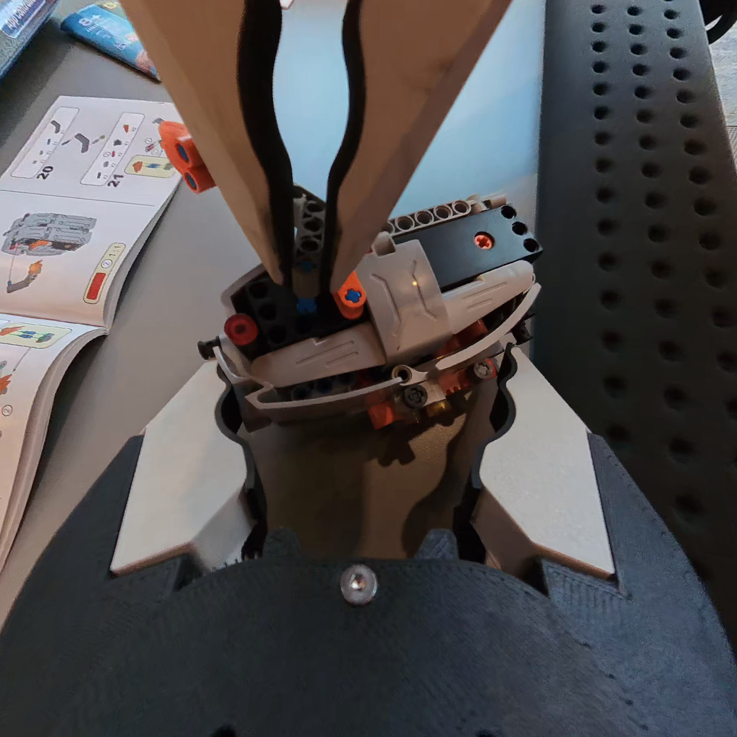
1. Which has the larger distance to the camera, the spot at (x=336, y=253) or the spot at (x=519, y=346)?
The spot at (x=519, y=346)
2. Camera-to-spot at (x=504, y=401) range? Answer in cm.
About 9.6 cm
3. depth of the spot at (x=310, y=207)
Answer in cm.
About 8.8 cm
